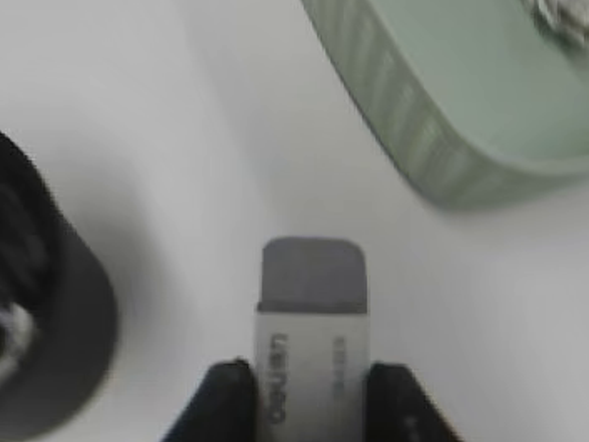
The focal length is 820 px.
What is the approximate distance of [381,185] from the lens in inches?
12.16

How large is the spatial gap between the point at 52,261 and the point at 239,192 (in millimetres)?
109

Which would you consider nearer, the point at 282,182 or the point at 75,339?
the point at 75,339

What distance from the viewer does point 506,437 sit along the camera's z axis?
29.2cm

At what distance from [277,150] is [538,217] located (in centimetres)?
10.1

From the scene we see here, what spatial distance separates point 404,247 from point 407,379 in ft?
0.636

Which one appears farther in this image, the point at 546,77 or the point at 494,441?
the point at 546,77

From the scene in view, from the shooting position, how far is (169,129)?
0.309 meters

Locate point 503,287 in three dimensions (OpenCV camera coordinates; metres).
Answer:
(0.077, 0.025, 0.304)

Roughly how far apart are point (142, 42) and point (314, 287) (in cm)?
22.4

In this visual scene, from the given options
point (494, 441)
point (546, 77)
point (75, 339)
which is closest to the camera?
point (75, 339)

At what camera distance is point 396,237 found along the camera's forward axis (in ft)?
1.001

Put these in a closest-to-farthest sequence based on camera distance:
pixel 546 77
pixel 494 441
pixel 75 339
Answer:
pixel 75 339 < pixel 494 441 < pixel 546 77

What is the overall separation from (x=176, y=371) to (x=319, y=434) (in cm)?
18.8

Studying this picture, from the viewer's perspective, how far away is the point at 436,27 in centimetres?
31.8

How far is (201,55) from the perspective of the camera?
1.035 feet

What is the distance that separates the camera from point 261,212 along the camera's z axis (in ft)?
0.996

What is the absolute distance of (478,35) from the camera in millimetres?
319

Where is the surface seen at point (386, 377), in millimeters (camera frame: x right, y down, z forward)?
(12, 21, 112)

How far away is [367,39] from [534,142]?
0.099 m

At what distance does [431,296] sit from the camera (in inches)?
11.87

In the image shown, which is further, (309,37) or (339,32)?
(309,37)

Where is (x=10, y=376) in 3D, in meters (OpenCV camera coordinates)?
(-0.067, 0.037, 0.196)
